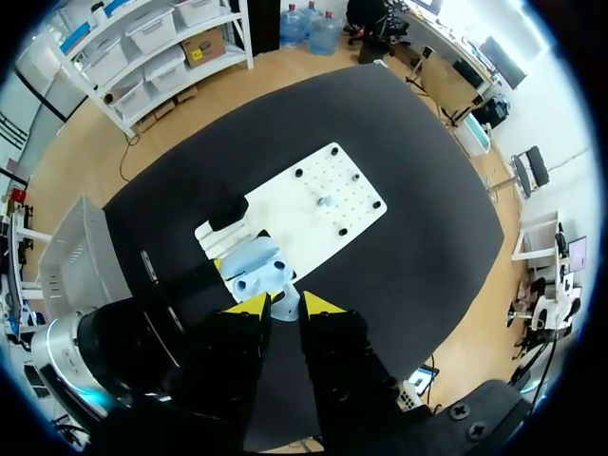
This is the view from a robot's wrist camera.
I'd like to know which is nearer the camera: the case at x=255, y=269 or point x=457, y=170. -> Weighing the case at x=255, y=269 against point x=457, y=170 for camera distance, the nearer is the case at x=255, y=269.
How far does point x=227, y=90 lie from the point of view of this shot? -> The estimated depth of point x=227, y=90 from the camera is 124.7 cm.
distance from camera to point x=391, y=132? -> Relative to the camera, point x=391, y=132 sits at a depth of 37.0 cm.
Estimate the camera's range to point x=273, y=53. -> The estimated depth of point x=273, y=53 from the camera is 135.4 cm.
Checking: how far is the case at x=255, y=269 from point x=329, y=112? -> A string stretched from the case at x=255, y=269 to point x=329, y=112 would measure 35.9 cm.
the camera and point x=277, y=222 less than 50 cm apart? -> yes
